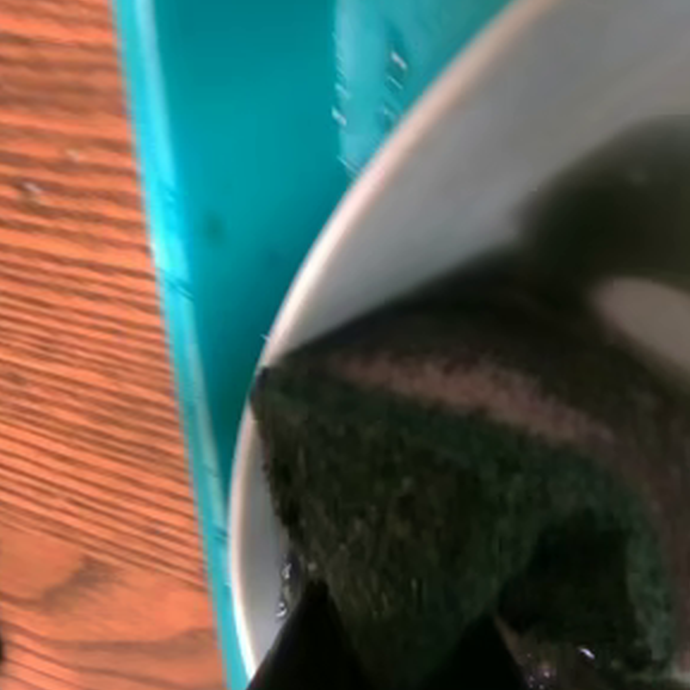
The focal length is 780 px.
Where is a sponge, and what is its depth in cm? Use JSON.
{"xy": [509, 481], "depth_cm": 6.9}
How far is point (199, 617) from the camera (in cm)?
13.5
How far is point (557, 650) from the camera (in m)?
0.080
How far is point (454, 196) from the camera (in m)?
0.073
